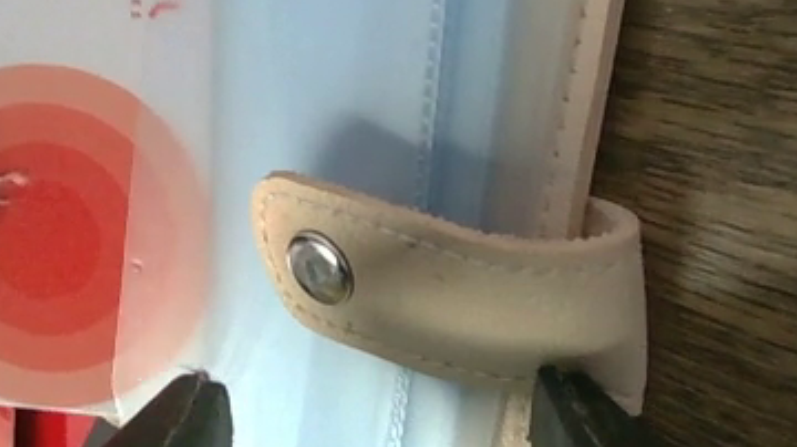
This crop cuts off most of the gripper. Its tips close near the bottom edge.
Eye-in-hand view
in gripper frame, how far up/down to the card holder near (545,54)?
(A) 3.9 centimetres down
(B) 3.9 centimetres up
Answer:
B
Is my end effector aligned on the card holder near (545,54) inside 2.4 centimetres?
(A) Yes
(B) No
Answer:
B
